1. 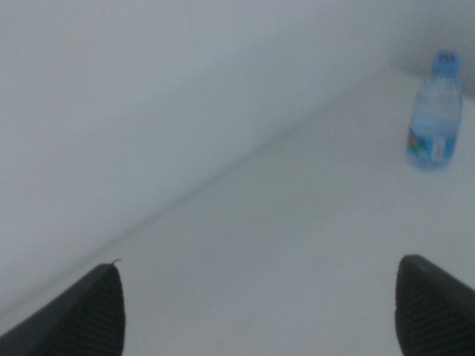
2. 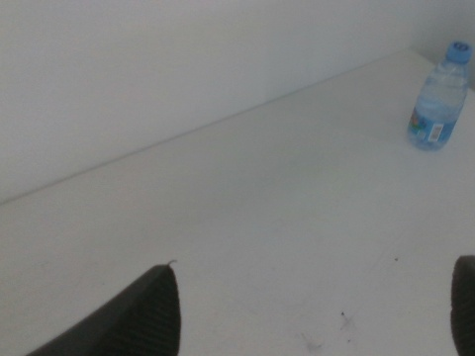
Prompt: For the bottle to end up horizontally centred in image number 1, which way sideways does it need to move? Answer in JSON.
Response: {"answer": "left"}

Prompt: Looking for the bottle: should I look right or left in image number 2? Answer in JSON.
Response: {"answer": "right"}

